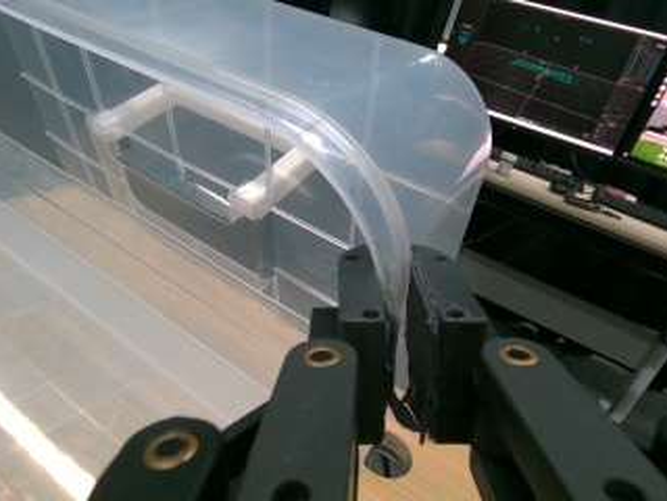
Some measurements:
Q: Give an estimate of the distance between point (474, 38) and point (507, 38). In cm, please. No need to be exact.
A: Around 11 centimetres, point to point.
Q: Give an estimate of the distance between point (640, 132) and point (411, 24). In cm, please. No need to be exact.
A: Around 85 centimetres, point to point.
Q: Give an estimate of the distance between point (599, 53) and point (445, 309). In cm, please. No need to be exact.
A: Around 157 centimetres, point to point.
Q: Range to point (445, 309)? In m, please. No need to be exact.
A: Somewhere near 0.08 metres.
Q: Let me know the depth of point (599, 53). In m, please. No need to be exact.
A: I'd say 1.31 metres.
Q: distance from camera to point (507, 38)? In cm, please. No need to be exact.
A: 142 centimetres.
